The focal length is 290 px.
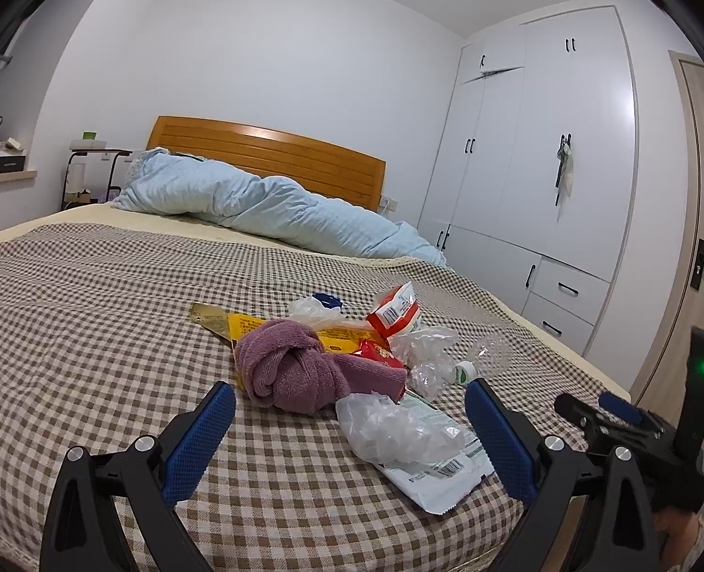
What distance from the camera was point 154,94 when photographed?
137.7 centimetres

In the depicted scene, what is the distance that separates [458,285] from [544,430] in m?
0.682

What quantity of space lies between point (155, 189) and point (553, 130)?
2.015 meters

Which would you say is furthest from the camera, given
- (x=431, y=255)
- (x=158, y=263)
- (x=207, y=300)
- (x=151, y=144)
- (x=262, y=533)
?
(x=151, y=144)

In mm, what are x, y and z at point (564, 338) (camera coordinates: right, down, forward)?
(996, 229, 1063)

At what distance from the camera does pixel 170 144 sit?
1.531 metres

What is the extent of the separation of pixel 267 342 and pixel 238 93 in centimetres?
216.9

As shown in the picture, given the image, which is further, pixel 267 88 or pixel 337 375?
pixel 267 88

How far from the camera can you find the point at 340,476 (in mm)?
164

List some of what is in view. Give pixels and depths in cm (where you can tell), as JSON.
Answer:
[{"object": "yellow packet", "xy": [242, 326]}, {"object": "knotted purple towel", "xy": [301, 368], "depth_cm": 20.5}, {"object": "flat white wrapper", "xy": [438, 475], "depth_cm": 17.0}, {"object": "red-and-white packet", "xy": [396, 311], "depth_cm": 37.0}, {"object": "crumpled clear plastic bag", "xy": [394, 430]}]

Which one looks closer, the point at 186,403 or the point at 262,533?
the point at 262,533

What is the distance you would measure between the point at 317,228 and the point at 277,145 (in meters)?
1.232

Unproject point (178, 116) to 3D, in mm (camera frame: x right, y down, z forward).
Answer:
(-1225, -1240, 1516)

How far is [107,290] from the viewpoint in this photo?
301mm

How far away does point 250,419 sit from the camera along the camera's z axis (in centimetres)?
19.1

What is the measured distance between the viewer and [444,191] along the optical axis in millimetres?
2115

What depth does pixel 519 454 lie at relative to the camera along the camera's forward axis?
0.206 feet

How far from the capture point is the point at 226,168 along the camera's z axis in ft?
3.522
